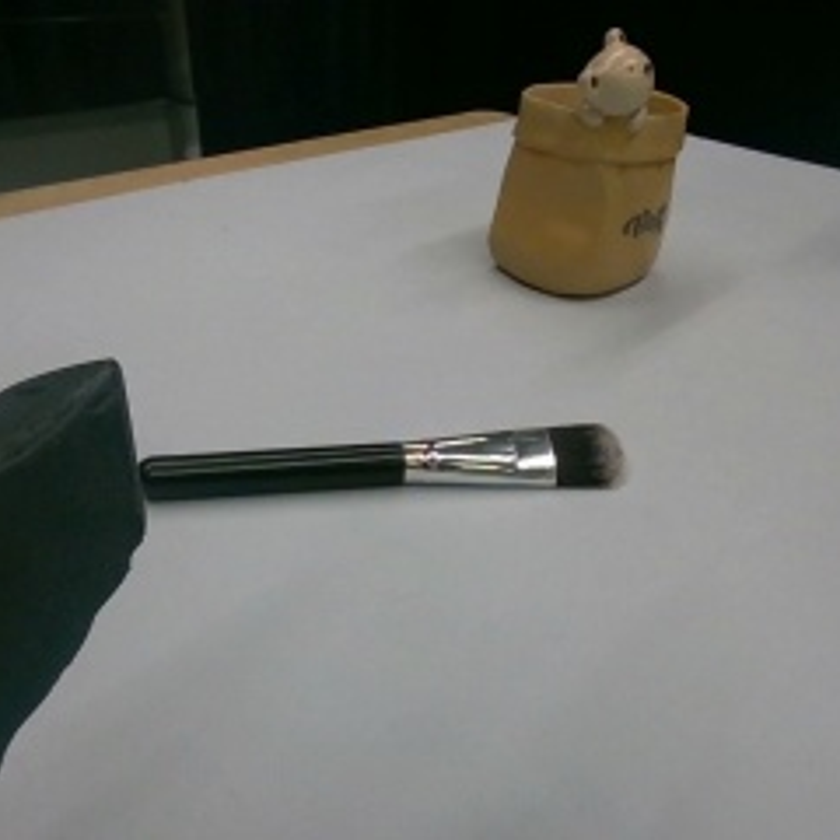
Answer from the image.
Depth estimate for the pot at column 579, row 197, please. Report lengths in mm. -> 321 mm
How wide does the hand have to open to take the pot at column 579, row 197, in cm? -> 7.5 cm
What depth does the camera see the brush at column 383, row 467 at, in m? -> 0.219 m
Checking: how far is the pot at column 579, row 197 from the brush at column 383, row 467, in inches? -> 6.5 in
